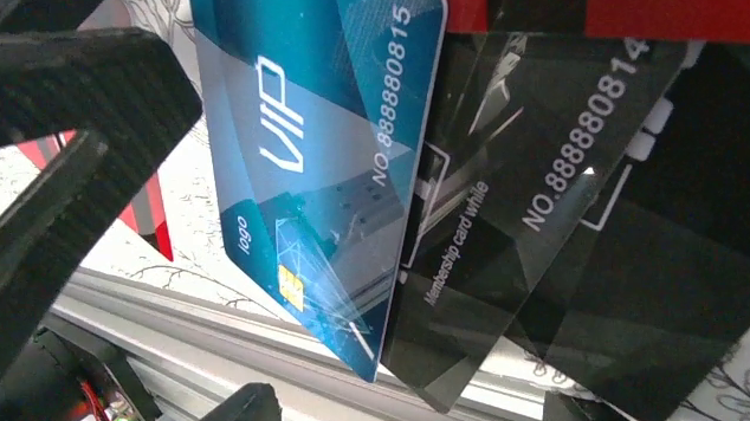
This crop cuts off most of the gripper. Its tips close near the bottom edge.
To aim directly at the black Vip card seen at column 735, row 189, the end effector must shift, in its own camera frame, up.
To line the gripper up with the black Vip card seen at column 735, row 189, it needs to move 0.032 m to the right.
